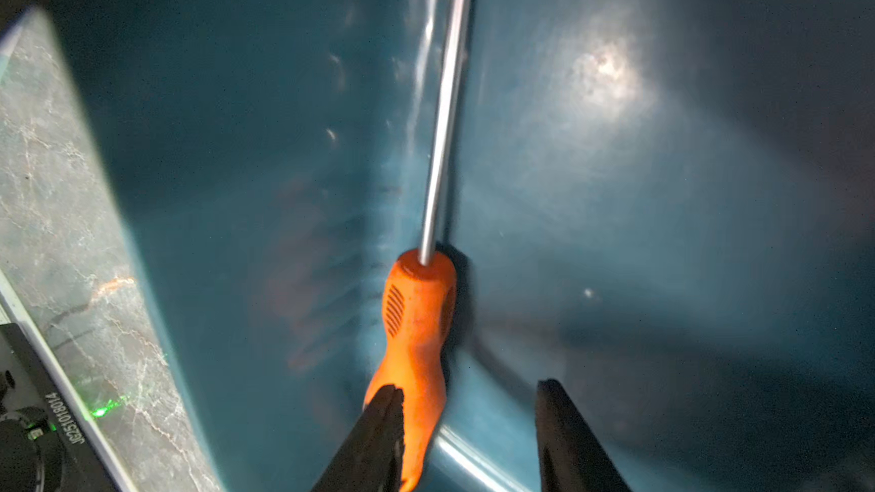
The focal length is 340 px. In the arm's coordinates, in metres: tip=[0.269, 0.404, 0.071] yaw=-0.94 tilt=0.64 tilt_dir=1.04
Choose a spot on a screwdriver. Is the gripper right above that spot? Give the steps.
Screwdriver: pixel (416, 343)
Where the gripper would land: (485, 385)
Gap right in the image ≈ -0.019 m
Gap up in the image ≈ 0.015 m
Image right, in the arm's axes = (cos(yaw), sin(yaw)) = (cos(-0.94), sin(-0.94)) = (0.590, -0.808)
Image up, in the arm's axes = (-sin(yaw), cos(yaw)) = (0.808, 0.590)
Move = gap right × image right + gap up × image up = -0.019 × (0.590, -0.808) + 0.015 × (0.808, 0.590) = (0.001, 0.024) m
Target = tip + move = (0.269, 0.404) + (0.001, 0.024) = (0.270, 0.428) m
Distance to move = √(0.001² + 0.024²) = 0.024 m
Lined up (within 0.02 m)? 0.024 ≥ 0.02, so no
